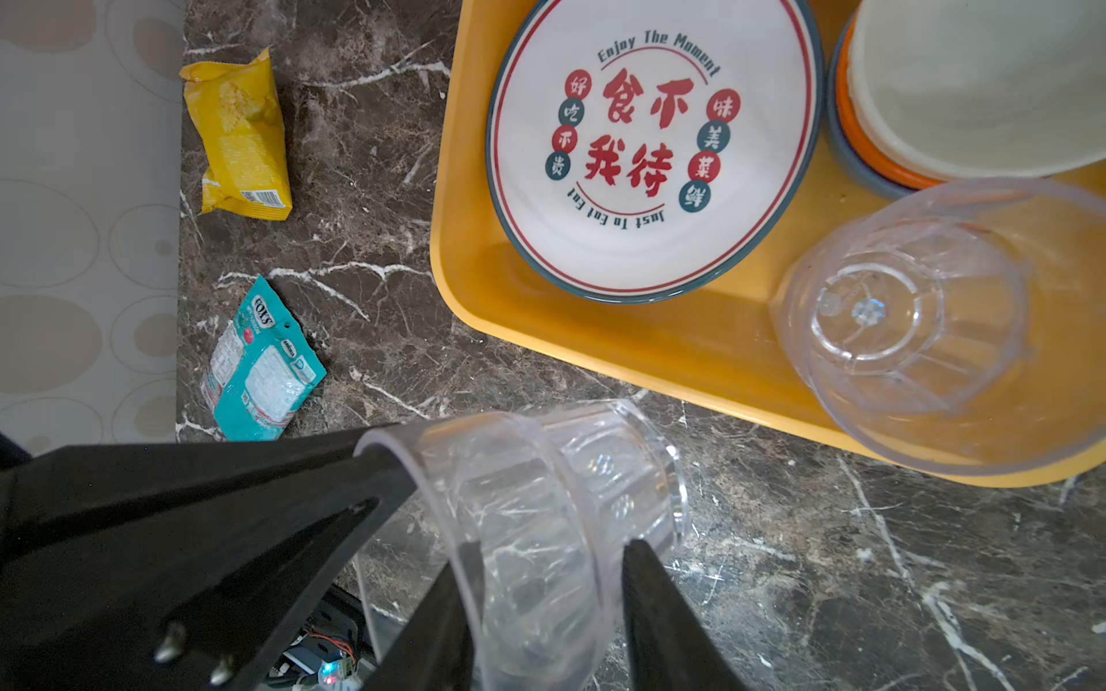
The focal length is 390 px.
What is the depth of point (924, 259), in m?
0.173
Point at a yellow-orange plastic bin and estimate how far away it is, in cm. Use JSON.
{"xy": [693, 346], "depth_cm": 26.9}
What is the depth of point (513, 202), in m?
0.271
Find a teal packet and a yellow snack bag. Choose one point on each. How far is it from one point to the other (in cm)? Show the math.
Teal packet: at (266, 370), depth ≈ 40.1 cm
Yellow snack bag: at (228, 92), depth ≈ 35.1 cm
Gap in the image plane ≈ 24.0 cm
Depth gap = 40.1 − 35.1 = 5.0 cm
Distance = √(gap in the image plane² + depth gap²) = √(24.0² + 5.0²) = 24.5 cm
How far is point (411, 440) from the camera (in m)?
0.102
